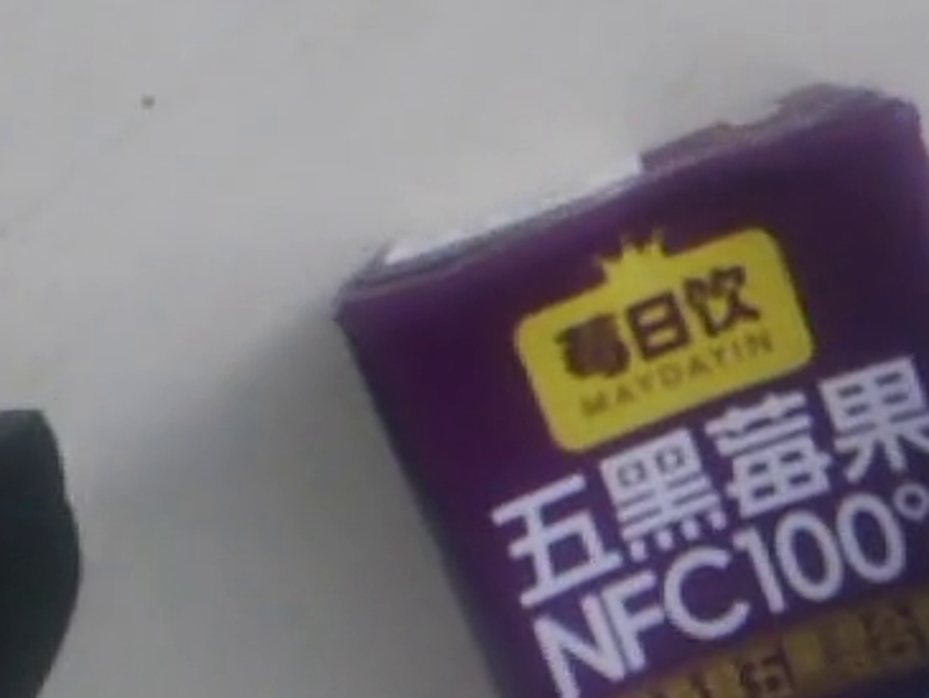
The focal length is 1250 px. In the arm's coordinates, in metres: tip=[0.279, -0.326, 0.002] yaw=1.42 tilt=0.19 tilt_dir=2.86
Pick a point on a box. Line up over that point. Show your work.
Box: at (749, 551)
Going straight down, the gripper lands at: (595, 596)
Error right in the picture ~ 0.012 m
Error up in the picture ~ 0.011 m
Picture right, in the arm's axes = (cos(yaw), sin(yaw)) = (cos(1.42), sin(1.42)) = (0.150, 0.989)
Picture up, in the arm's axes = (-sin(yaw), cos(yaw)) = (-0.989, 0.150)
Move = error right * picture right + error up * picture up = 0.012 * (0.150, 0.989) + 0.011 * (-0.989, 0.150) = (-0.009, 0.014) m
Goal = tip + move = (0.279, -0.326) + (-0.009, 0.014) = (0.270, -0.312) m
Distance to move = sqrt((-0.009)**2 + 0.014**2) = 0.017 m
Lined up to begin with (within 0.02 m)? 0.017 < 0.02, so yes
